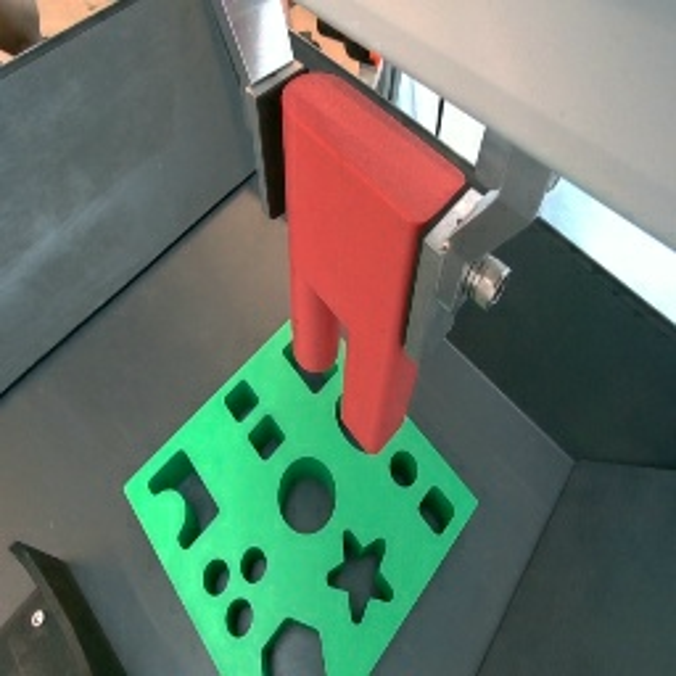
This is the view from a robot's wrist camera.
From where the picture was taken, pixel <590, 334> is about 375 mm away.
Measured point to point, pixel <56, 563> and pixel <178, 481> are 114 mm apart.
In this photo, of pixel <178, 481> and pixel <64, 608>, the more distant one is pixel <178, 481>.
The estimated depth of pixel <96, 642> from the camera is 341 mm.
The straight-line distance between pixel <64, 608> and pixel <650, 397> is 511 mm.
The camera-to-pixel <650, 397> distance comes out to 357 mm.
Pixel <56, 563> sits 370 mm from the camera.
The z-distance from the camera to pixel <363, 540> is 357 mm.
